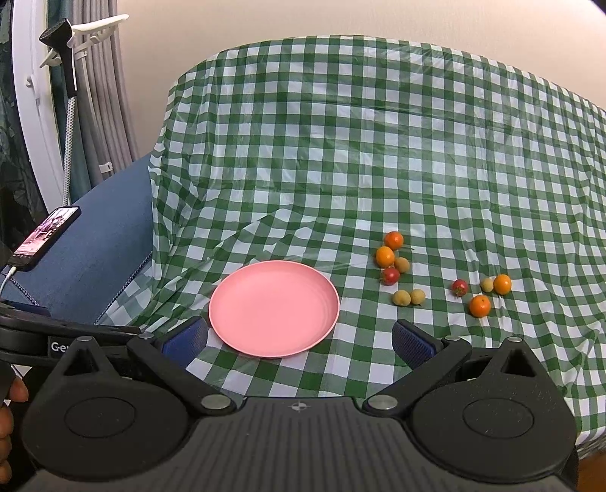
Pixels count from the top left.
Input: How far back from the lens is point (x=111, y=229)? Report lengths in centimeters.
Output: about 40 centimeters
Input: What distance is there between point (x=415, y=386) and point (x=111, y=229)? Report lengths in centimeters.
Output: about 49 centimeters
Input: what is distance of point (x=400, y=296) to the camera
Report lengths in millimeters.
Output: about 432 millimeters
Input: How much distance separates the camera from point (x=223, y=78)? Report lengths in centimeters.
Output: about 63 centimeters
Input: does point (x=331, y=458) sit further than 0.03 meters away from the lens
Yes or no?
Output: yes
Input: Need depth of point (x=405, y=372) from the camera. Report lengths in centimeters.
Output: about 34 centimeters
